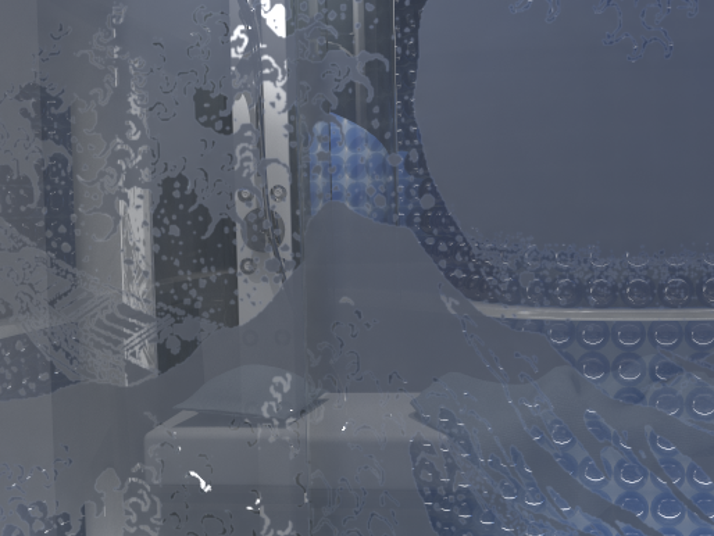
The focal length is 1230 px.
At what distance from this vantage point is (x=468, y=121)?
3008 millimetres

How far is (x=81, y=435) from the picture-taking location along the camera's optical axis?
10.5ft

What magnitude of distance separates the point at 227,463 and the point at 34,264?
722 mm

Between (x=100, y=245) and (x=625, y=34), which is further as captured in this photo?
(x=100, y=245)

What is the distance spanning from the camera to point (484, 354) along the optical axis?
119 inches

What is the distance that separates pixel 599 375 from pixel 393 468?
1.82ft

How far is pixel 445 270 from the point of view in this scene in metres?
3.03

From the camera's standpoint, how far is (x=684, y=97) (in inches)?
116

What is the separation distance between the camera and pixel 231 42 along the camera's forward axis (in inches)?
122

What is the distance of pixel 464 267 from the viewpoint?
3.03 m

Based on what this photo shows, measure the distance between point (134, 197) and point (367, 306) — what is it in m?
0.66

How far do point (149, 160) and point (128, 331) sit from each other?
1.46ft

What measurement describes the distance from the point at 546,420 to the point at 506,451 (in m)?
0.13

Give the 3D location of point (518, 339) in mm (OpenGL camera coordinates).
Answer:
(394, -174, -3022)

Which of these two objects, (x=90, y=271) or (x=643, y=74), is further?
(x=90, y=271)

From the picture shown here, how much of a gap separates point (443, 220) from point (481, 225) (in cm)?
9

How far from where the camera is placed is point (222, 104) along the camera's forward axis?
3104 mm

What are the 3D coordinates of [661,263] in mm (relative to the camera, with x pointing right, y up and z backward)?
(727, 12, -2971)

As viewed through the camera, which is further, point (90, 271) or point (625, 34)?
point (90, 271)

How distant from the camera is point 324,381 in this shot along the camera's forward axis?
10.1ft

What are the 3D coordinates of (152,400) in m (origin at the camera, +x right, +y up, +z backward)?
(-0.53, -0.34, -3.17)
